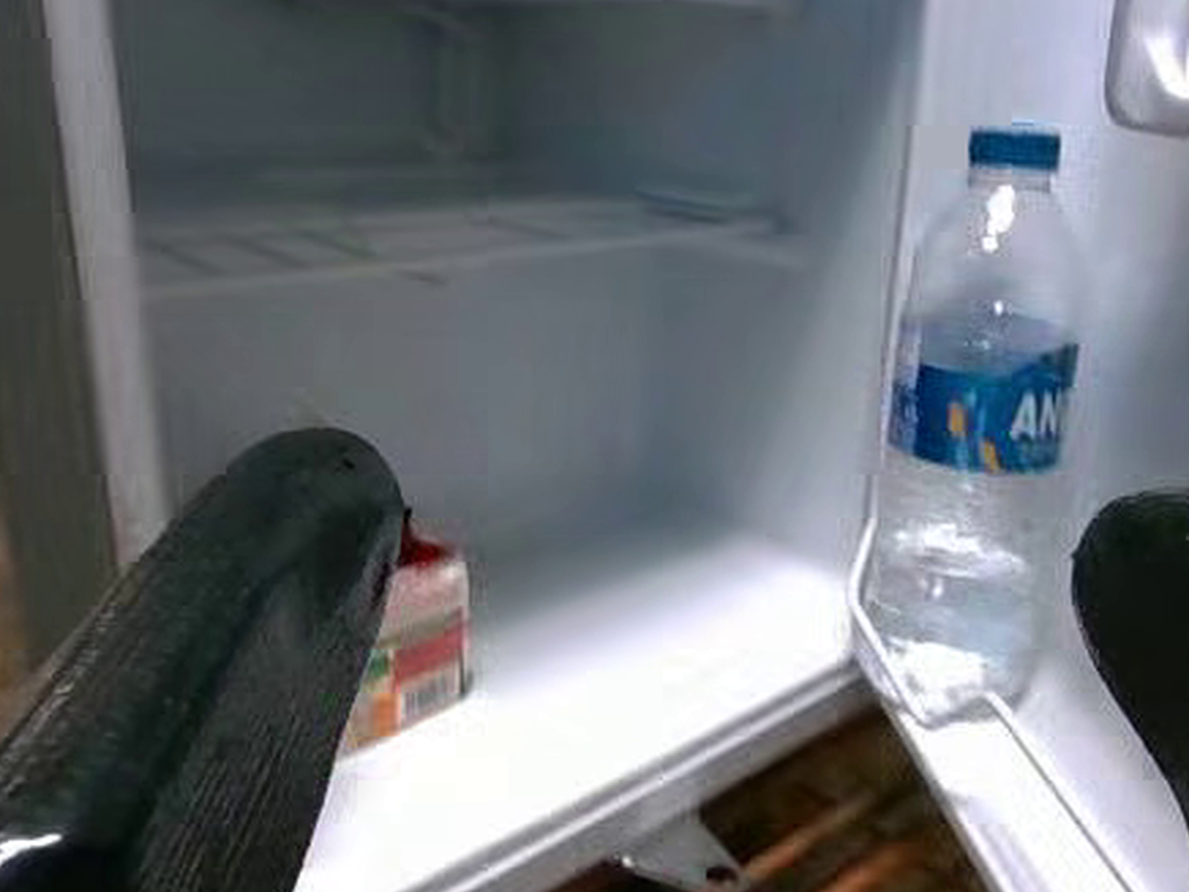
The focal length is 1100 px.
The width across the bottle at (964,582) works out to 6 centimetres.
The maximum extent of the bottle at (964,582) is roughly 24 centimetres.
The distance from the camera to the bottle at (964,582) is 44 centimetres.
